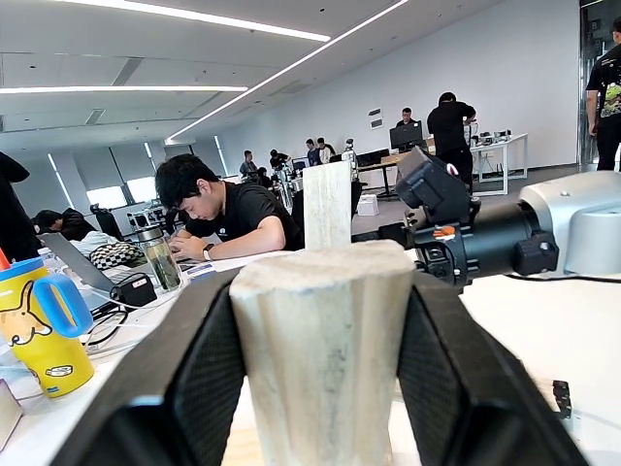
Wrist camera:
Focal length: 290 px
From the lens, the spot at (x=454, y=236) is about 7.5 inches away.
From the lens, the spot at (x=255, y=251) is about 34.3 inches away.
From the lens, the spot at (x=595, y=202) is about 6.5 inches away.
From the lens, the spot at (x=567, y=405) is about 8.9 inches away.
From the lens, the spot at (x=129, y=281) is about 23.2 inches away.
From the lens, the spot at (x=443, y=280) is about 7.6 inches away.
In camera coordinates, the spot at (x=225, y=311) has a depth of 2.8 inches.
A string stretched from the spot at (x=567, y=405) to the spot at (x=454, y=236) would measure 6.7 inches.
